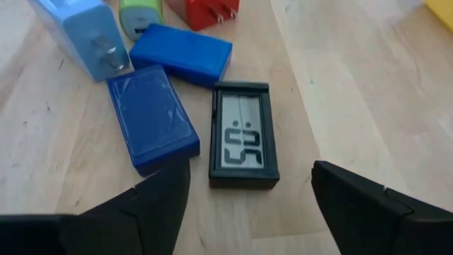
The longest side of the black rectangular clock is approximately 6.3 centimetres.
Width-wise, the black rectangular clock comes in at 3.4 centimetres.
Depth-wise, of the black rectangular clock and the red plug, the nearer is the black rectangular clock.
